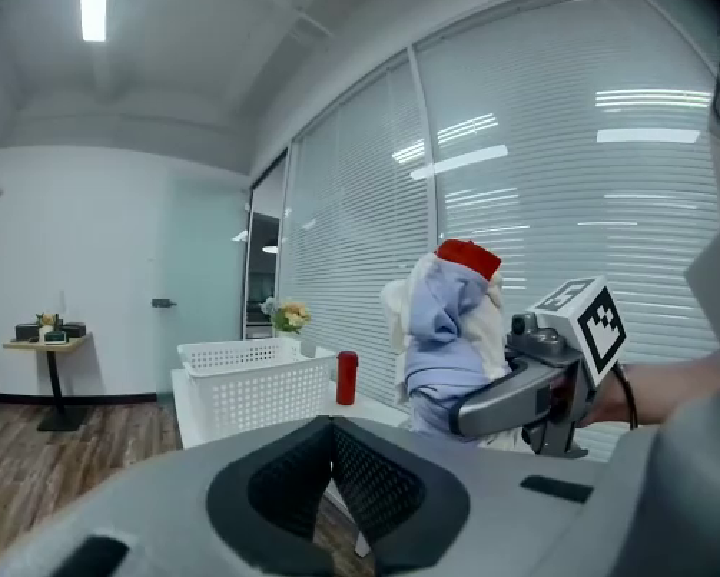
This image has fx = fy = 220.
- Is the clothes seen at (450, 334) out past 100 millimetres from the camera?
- Yes.
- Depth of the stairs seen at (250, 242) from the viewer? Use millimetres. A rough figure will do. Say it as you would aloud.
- Not in frame.
